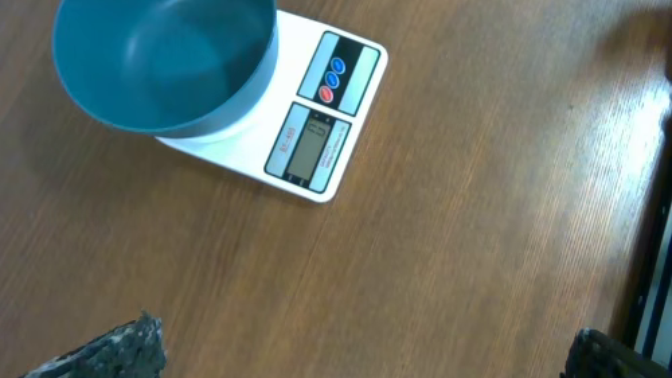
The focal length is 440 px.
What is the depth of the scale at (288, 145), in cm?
40.3
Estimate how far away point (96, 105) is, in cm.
31.7
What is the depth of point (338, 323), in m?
0.360
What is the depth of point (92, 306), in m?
0.377
